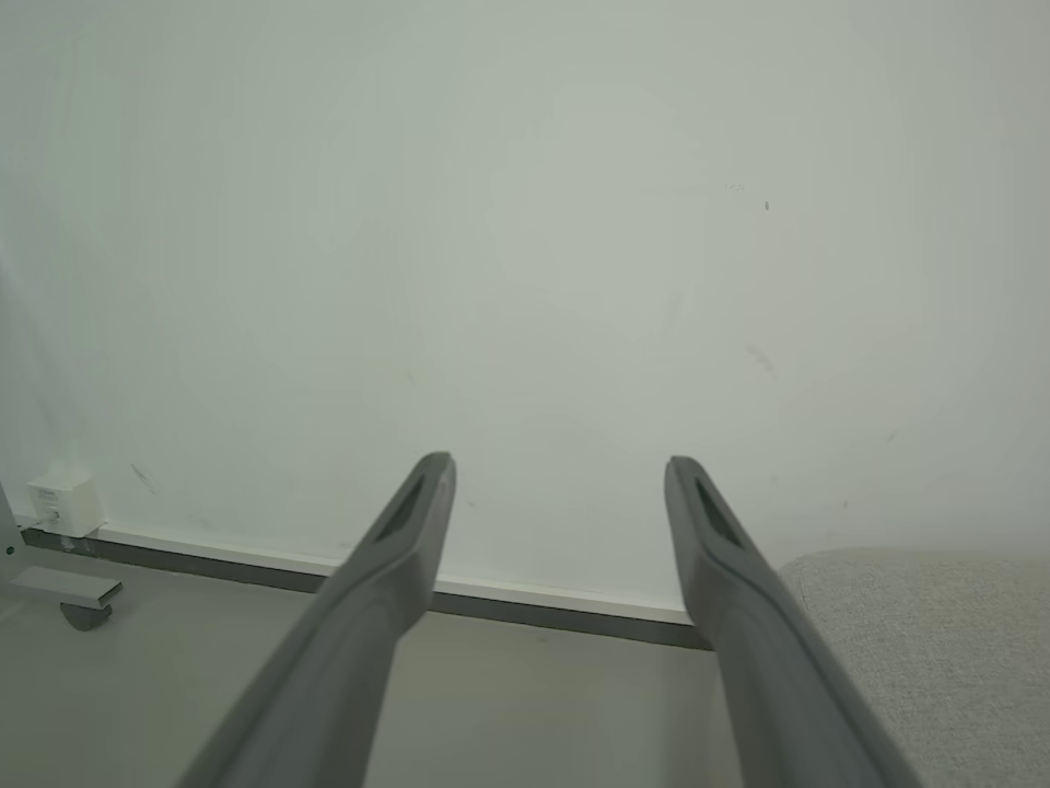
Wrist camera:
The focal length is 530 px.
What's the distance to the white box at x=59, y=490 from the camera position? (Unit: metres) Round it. 0.81 m
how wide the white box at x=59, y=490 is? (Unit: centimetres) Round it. 10 cm
